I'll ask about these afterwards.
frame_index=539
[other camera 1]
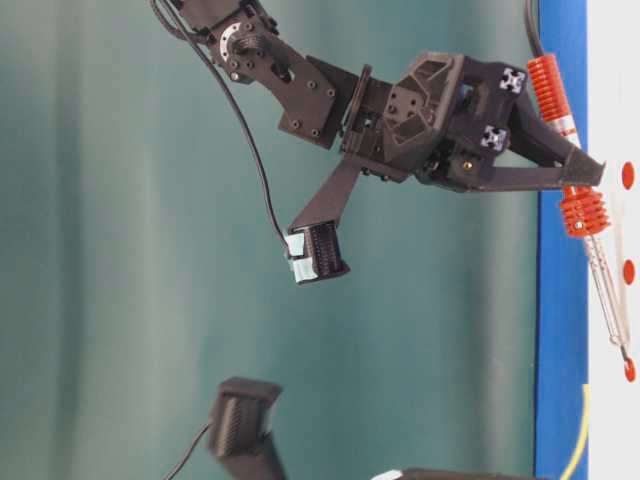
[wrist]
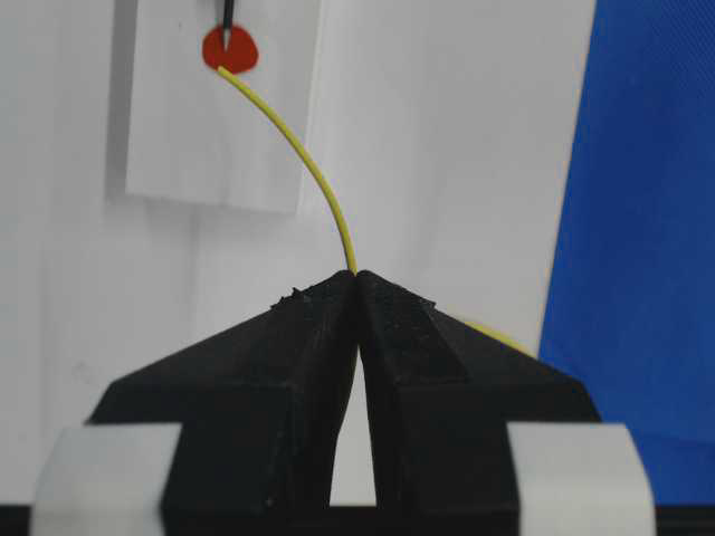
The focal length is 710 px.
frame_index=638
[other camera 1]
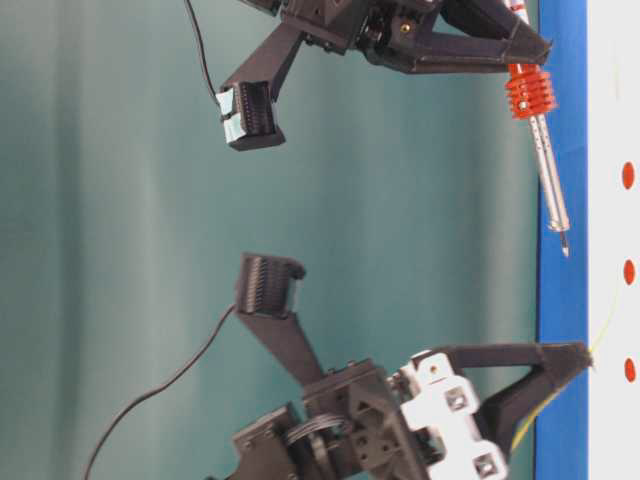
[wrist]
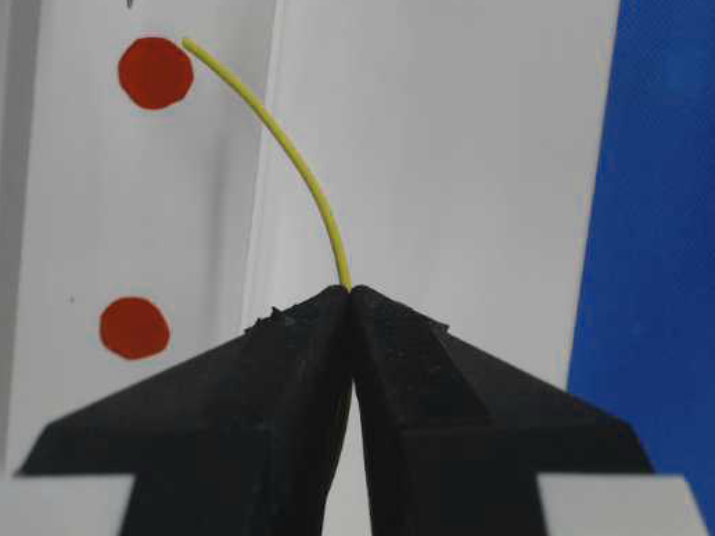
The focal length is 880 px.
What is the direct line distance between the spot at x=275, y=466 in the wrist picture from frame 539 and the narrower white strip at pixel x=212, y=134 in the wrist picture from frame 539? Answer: 168 millimeters
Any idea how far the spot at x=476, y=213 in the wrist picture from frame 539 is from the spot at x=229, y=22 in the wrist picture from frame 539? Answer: 103 millimeters
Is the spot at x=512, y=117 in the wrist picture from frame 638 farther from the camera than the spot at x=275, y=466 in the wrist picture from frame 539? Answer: yes
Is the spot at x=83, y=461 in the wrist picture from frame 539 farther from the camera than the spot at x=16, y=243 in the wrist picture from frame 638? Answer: no
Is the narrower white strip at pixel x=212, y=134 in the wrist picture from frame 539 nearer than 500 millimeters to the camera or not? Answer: yes
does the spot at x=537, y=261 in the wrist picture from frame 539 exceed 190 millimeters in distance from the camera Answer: yes
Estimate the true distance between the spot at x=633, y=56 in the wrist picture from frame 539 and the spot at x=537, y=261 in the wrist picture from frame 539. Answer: 77 millimeters
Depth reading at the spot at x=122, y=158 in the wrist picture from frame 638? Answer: 207 millimeters
